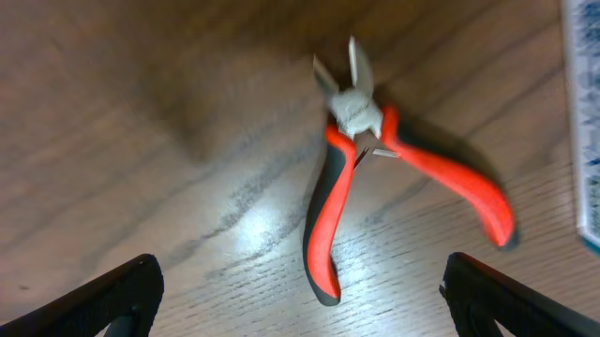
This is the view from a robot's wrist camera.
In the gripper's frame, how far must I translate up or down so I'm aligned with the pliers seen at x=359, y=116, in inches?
Up: 1.7in.

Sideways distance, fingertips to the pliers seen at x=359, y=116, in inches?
Right: 0.8in.

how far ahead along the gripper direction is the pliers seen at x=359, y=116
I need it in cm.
3.0cm.

